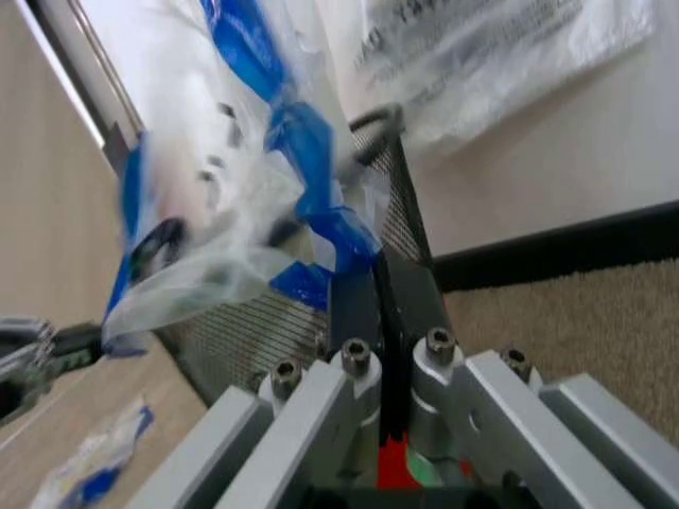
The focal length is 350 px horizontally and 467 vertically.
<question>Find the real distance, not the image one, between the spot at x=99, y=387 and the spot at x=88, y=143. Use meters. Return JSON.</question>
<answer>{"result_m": 1.121}</answer>
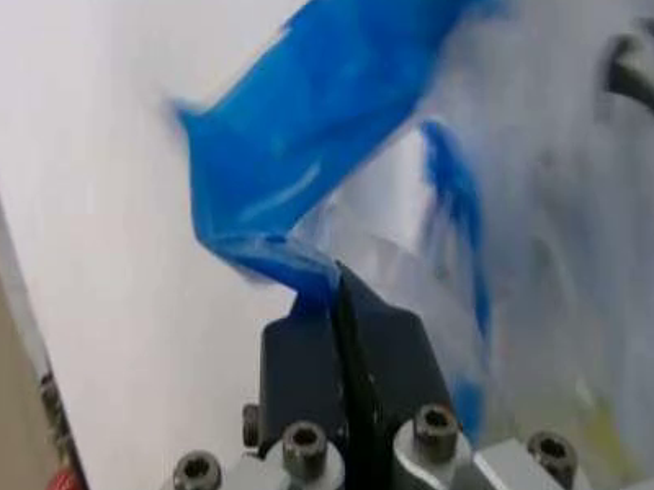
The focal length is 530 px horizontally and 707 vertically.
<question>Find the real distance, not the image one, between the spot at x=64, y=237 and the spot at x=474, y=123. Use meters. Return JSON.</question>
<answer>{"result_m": 0.596}</answer>
